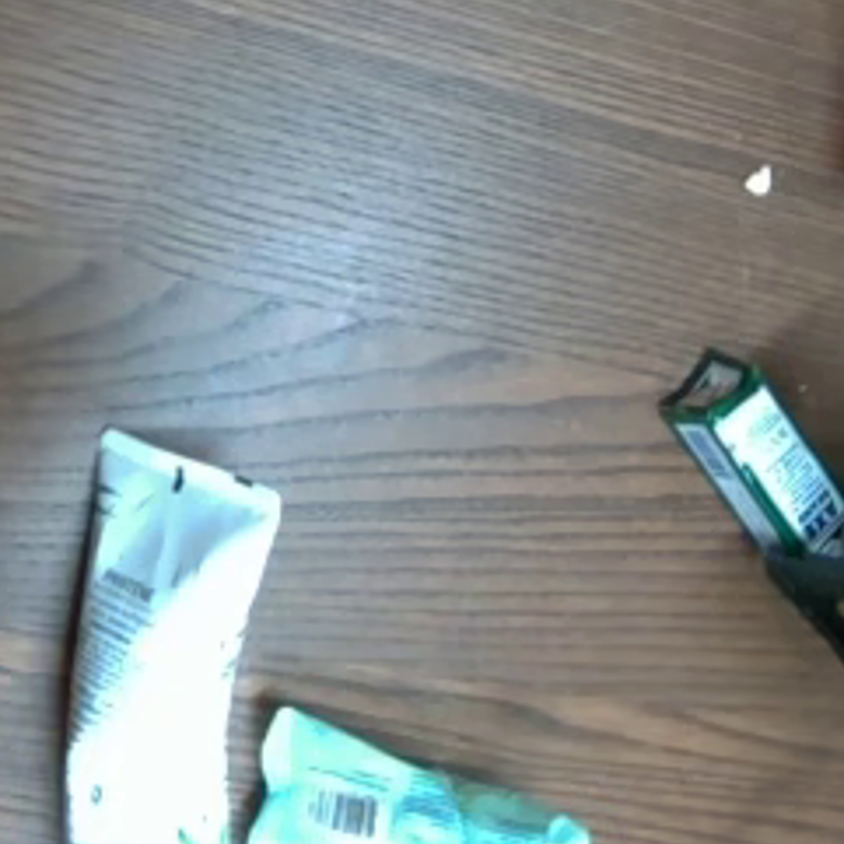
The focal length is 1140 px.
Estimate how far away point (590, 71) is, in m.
0.42
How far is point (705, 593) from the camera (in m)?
0.44
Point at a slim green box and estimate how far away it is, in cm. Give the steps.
Location: (733, 422)
Edges: (722, 496), (804, 441)
Span in the image = sqrt((804 - 722)**2 + (496 - 441)**2) = 99 px
True span ~ 3.6 cm
Distance = focal length * true span / span in the image = 1140 * 3.6 / 99 = 41.5 cm
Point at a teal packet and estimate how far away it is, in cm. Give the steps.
Location: (390, 842)
Edges: (260, 815), (562, 815)
Span in the image = 562 - 260 = 302 px
True span ~ 10.0 cm
Distance = focal length * true span / span in the image = 1140 * 10.0 / 302 = 37.7 cm
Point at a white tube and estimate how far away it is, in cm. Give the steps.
Location: (187, 520)
Edges: (76, 674), (229, 693)
Span in the image = sqrt((229 - 76)**2 + (693 - 674)**2) = 154 px
True span ~ 4.6 cm
Distance = focal length * true span / span in the image = 1140 * 4.6 / 154 = 34.1 cm
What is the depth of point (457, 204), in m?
0.40
